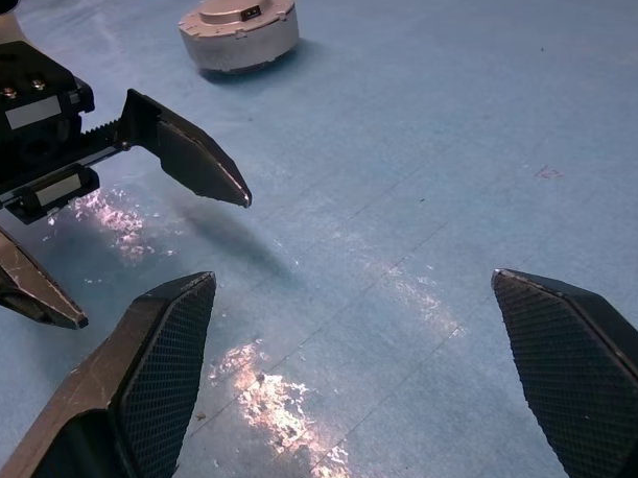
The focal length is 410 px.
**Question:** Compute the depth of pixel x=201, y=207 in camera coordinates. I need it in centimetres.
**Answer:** 22.8 centimetres

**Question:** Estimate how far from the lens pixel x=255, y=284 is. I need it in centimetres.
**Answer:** 18.8 centimetres

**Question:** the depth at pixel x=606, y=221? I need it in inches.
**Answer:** 7.3 inches

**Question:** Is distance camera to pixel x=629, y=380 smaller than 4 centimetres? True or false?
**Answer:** false

